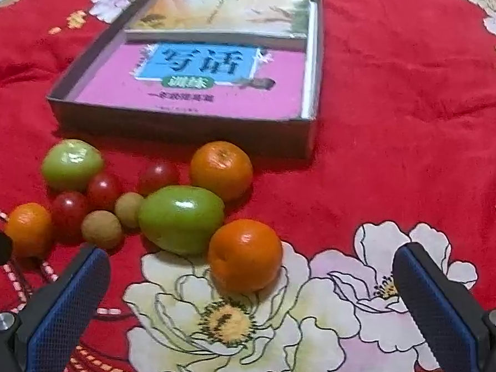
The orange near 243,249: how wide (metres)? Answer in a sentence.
The span of the orange near 243,249 from edge to edge is 0.041 meters.
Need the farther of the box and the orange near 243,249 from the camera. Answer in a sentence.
Measured from the camera, the farther of the box and the orange near 243,249 is the box.
